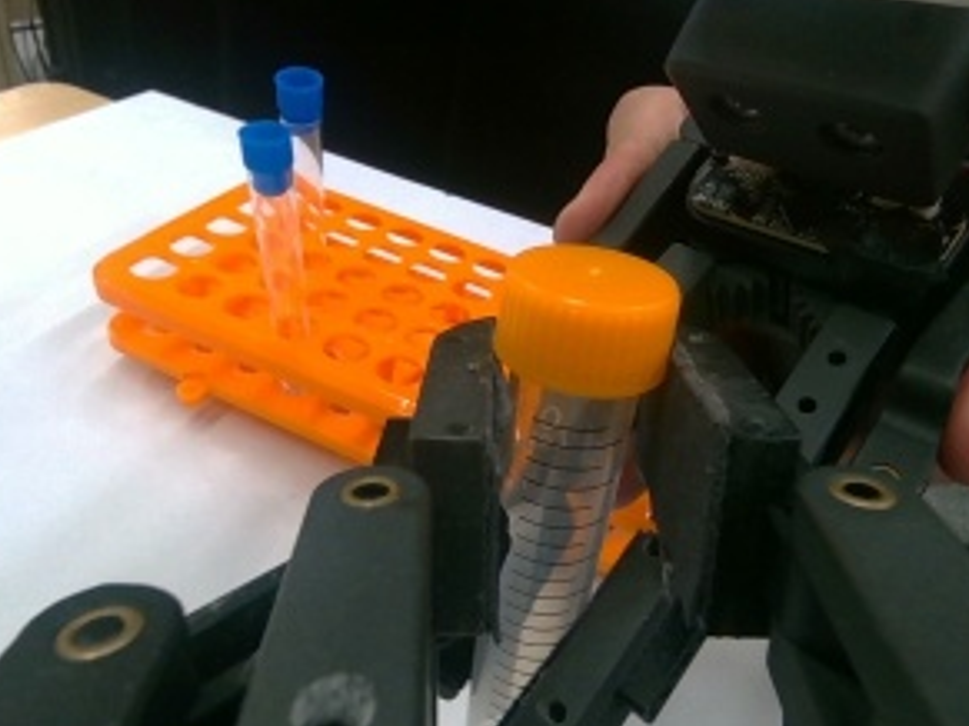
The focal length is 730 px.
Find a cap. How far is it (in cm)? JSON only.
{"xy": [268, 154], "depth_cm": 22.2}
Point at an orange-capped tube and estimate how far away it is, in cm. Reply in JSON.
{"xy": [587, 318], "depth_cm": 8.3}
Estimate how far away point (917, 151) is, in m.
0.098
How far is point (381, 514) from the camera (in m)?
0.067
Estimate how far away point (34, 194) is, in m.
0.400
